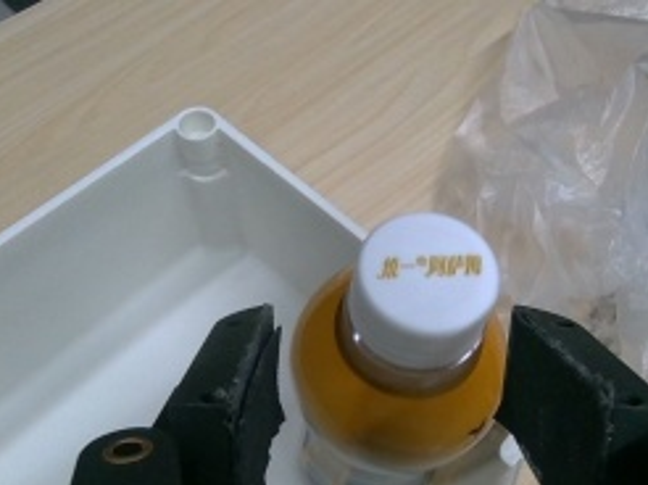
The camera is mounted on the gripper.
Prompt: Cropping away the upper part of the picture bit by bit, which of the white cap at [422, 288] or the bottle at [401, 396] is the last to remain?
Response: The bottle

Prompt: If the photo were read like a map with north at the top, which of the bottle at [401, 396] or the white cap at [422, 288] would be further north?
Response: The white cap

